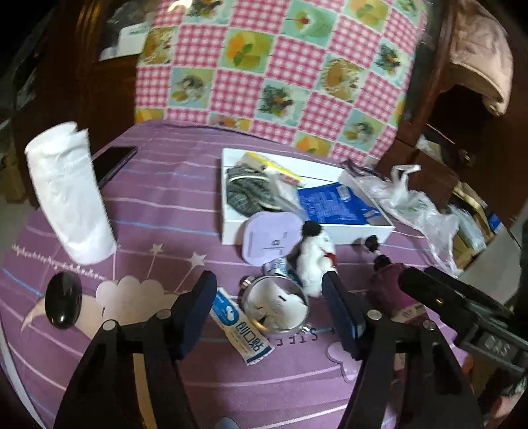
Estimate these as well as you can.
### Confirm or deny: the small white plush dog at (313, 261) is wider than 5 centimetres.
no

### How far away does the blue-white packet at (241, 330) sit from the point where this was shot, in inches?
6.0 inches

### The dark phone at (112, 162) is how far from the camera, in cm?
27.6 centimetres

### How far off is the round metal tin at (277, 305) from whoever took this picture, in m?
0.169 metres

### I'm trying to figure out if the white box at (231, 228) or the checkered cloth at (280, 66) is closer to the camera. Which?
the white box

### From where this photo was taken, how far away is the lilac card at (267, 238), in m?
0.202 metres

